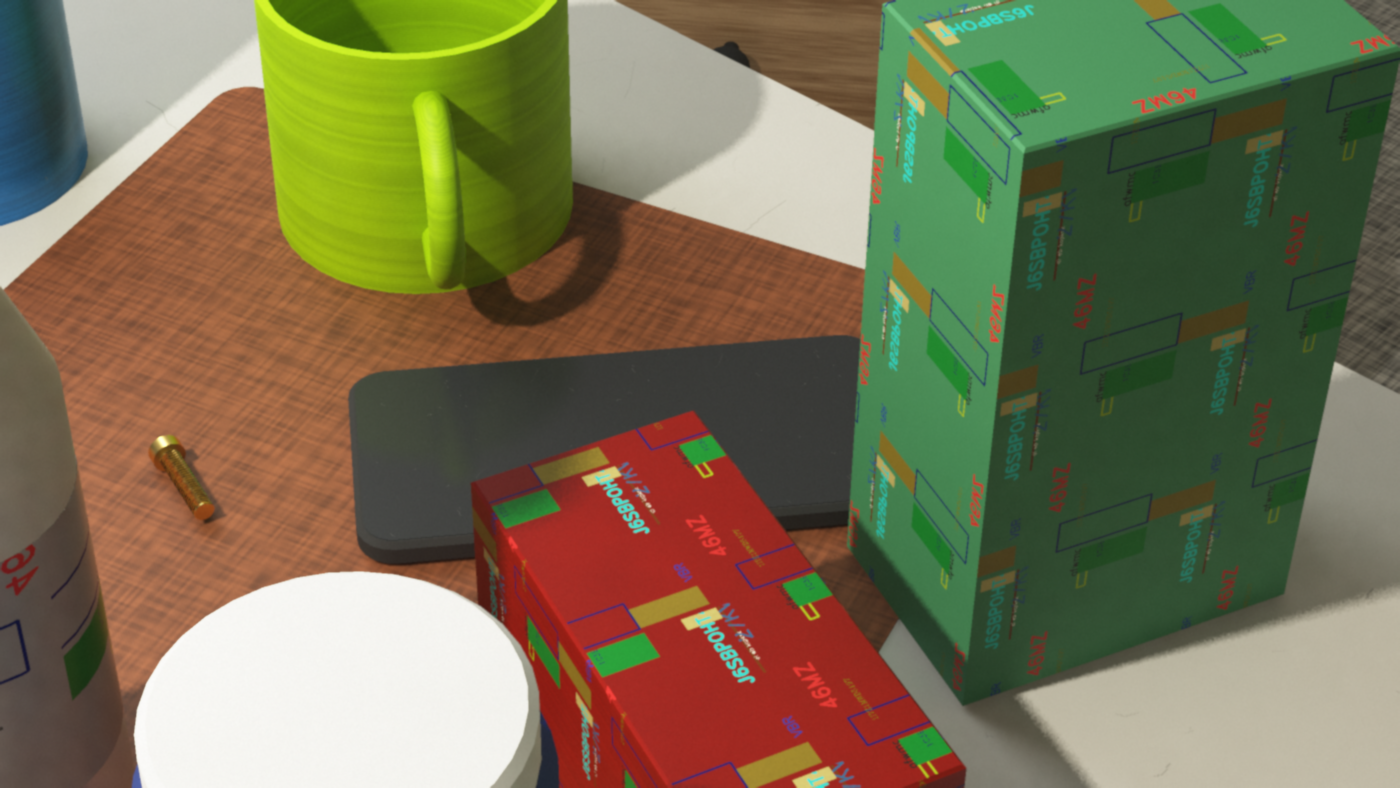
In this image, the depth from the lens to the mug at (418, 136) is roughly seven hundred thirty-seven millimetres.
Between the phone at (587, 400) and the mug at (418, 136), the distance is eighty-seven millimetres.
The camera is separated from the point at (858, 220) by eight hundred twenty-five millimetres.
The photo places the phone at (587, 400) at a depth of seven hundred forty-six millimetres.
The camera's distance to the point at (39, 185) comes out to eight hundred eighteen millimetres.
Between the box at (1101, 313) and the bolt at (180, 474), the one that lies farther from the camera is the bolt.
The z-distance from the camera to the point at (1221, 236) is six hundred three millimetres.
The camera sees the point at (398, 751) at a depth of four hundred sixty-four millimetres.
